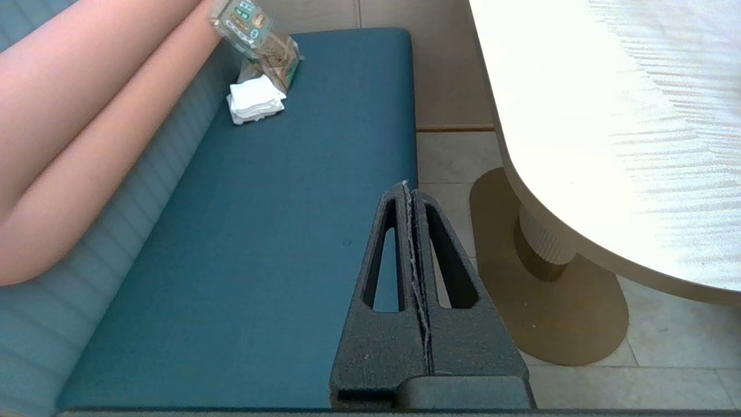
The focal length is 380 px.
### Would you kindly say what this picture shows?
A black gripper points over a blue-green bench seat holding a clear packet and some white folded paper, with someone's bare legs on the left and a pale table on the right.

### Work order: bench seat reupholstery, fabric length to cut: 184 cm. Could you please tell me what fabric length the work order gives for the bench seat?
The work order gives a fabric length of 184 cm.

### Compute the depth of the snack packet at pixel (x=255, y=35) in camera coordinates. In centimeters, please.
97.4 centimetres

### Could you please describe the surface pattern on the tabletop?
The pale tabletop has a pattern of fine, wavy lines.

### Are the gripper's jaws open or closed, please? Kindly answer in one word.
Closed

